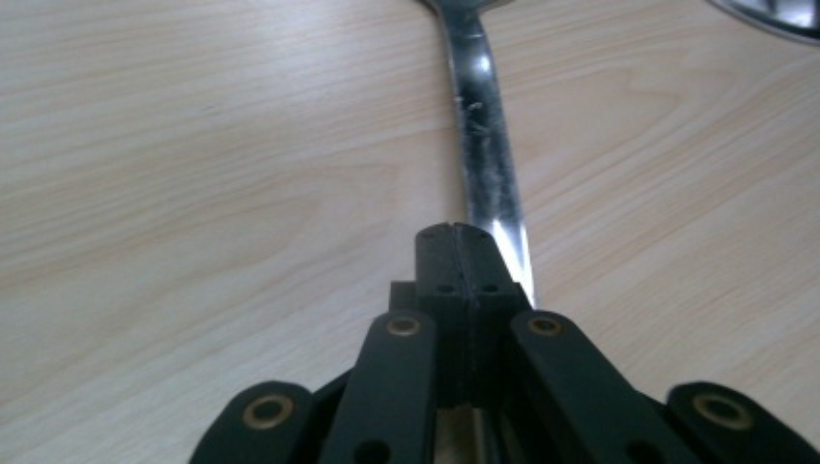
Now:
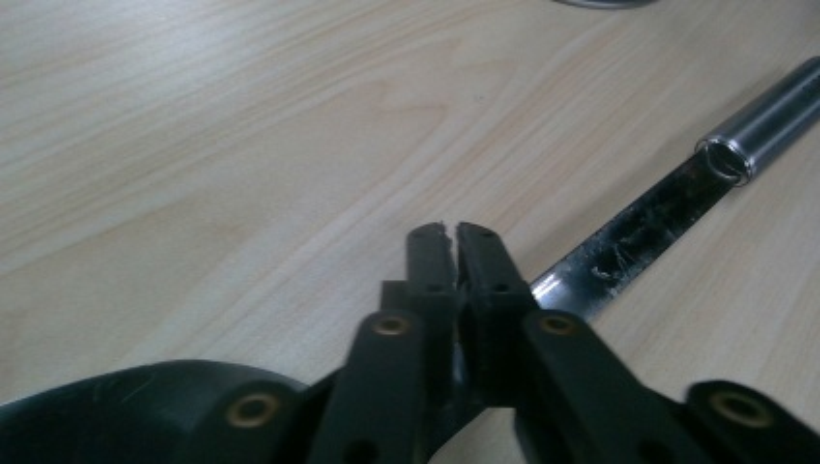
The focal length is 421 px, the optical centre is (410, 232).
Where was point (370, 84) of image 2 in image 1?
[620, 69]
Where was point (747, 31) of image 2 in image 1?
out of view
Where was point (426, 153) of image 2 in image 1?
[666, 127]
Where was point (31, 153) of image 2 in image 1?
[393, 69]
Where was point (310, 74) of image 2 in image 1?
[575, 53]
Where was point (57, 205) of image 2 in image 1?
[410, 106]
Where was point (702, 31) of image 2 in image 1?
out of view
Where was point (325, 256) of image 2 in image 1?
[595, 181]
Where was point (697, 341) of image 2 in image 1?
out of view
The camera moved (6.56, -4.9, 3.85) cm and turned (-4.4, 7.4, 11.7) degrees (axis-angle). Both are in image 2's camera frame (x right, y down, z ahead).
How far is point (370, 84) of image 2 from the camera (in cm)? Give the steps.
In image 1: (620, 69)
Lens distortion: small
Without the rotation = (620, 69) rotated by (4.4, -7.4, -11.7) degrees = (523, 6)
Shift in x = 523 - 370 = 153 px
Pixels from centre = 523 - 410 = 113 px
Depth = (focal length * move right - pixels from centre * move ahead) / shift = (421 * 6.56 - 113 * 3.85) / 153 = (2761.76 - 435.05) / 153 = 2326.71 / 153 = 15.2 cm
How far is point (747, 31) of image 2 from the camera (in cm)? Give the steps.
In image 1: out of view, so can't triangulate
Estimated depth: about 20.7 cm
